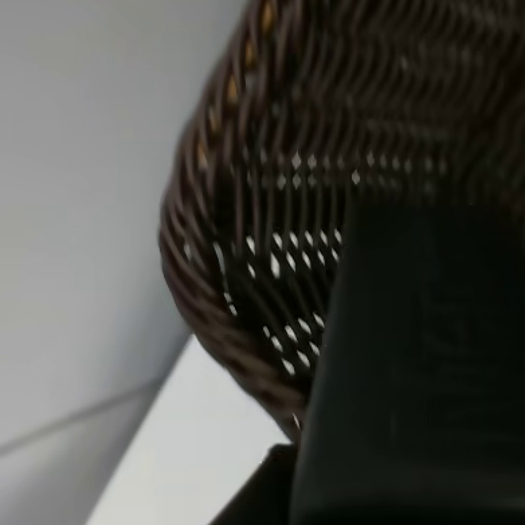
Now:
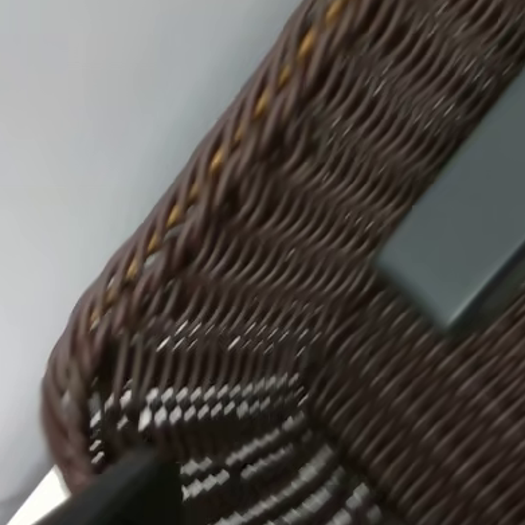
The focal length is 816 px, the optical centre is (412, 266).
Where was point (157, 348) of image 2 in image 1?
[276, 187]
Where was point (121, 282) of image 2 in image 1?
[223, 111]
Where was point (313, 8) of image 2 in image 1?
out of view
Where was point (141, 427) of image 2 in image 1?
[271, 275]
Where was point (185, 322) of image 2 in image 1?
[297, 158]
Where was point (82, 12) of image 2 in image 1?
out of view
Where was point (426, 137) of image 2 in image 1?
out of view
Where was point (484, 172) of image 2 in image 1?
out of view
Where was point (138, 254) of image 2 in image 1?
[237, 75]
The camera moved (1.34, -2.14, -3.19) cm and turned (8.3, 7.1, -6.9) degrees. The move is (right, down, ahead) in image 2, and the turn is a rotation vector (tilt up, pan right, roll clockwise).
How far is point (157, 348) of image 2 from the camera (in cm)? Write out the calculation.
In image 1: (276, 187)
Lens distortion: small
Without the rotation = (276, 187) rotated by (-8.3, -7.1, 6.9) degrees = (174, 282)
Parallax in y = 282 - 348 = -66 px
Pixels from centre = 282 - 266 = 16 px
Depth = (focal length * move down - pixels from centre * move ahead) / parallax = (816 * (-2.14) - 16 * (-3.19)) / (-66) = (-1746.24 - (-51.04)) / (-66) = -1695.2 / (-66) = 25.7 cm
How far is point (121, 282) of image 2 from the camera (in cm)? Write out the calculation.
In image 1: (223, 111)
Lens distortion: small
Without the rotation = (223, 111) rotated by (-8.3, -7.1, 6.9) degrees = (131, 200)
Parallax in y = 200 - 282 = -82 px
Pixels from centre = 200 - 266 = -66 px
Depth = (focal length * move down - pixels from centre * move ahead) / parallax = (816 * (-2.14) - (-66) * (-3.19)) / (-82) = (-1746.24 - 210.54) / (-82) = -1956.78 / (-82) = 23.9 cm
